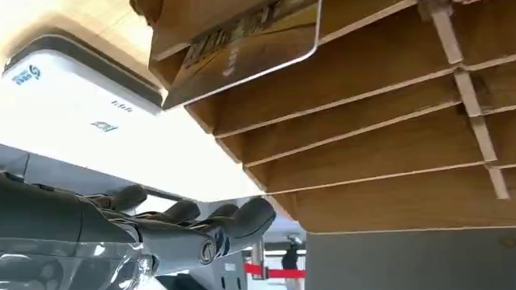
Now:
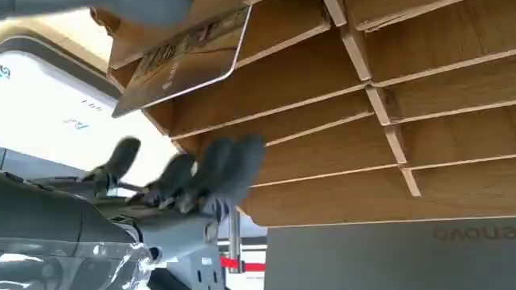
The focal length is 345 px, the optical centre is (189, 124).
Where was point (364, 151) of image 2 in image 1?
[439, 148]
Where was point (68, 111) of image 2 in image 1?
[97, 112]
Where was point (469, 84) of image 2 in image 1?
out of view
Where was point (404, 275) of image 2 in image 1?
[467, 287]
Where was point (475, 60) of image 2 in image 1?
out of view
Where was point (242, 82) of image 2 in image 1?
[301, 73]
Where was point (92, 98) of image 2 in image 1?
[122, 98]
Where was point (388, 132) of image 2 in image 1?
[477, 125]
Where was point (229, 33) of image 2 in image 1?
[299, 10]
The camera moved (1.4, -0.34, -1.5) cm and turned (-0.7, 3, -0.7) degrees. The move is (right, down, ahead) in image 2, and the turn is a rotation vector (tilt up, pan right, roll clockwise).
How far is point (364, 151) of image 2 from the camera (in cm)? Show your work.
Same point in image 1: (439, 148)
Lens distortion: small
Without the rotation = (439, 148) rotated by (0.7, -3, 0.7) degrees = (412, 146)
Parallax in x = 412 − 364 = 48 px
Pixels from centre = 412 − 189 = 223 px
Depth = (focal length × move right − pixels from centre × move ahead) ÷ parallax = (345 × 1.4 − 223 × (-1.5)) ÷ 48 = (483 − (-334.5)) ÷ 48 = 817.5 ÷ 48 = 17.0 cm
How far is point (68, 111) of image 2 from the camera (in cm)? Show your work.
Same point in image 1: (97, 112)
Lens distortion: small
Without the rotation = (97, 112) rotated by (0.7, -3, 0.7) degrees = (77, 106)
Parallax in x = 77 − 68 = 9 px, too small to triangulate
Estimated depth ≈ 33.4 cm
